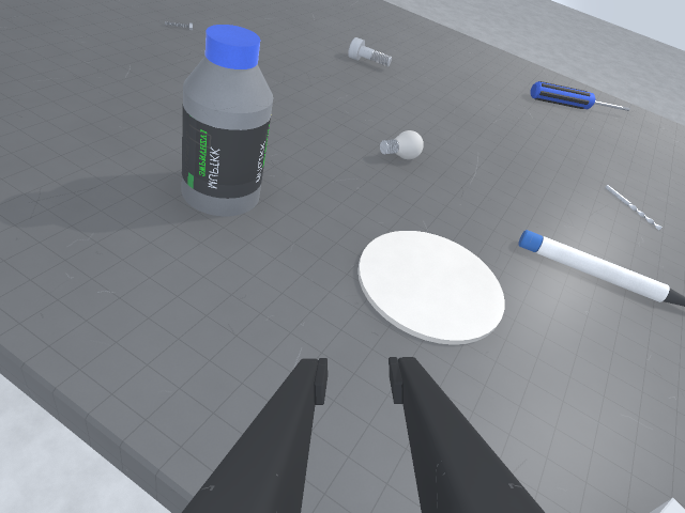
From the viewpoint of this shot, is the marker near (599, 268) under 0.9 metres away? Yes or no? yes
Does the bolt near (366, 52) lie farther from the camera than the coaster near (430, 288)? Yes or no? yes
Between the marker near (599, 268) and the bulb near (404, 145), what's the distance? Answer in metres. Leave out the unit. 0.180
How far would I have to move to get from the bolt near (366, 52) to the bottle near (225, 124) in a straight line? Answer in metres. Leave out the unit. 0.338
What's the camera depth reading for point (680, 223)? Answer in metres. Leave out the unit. 0.476
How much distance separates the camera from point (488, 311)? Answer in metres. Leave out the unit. 0.325
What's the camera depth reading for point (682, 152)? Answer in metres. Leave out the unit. 0.609
